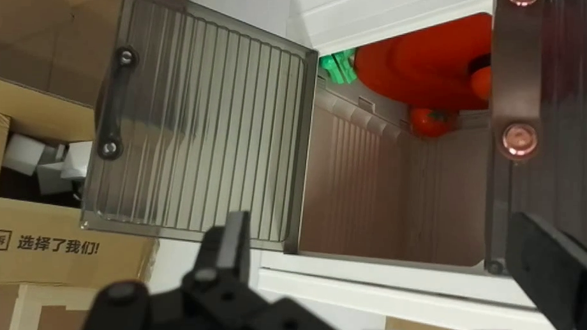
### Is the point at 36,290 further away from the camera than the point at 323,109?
Yes.

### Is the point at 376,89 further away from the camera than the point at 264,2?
No.

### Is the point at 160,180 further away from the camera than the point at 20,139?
No.

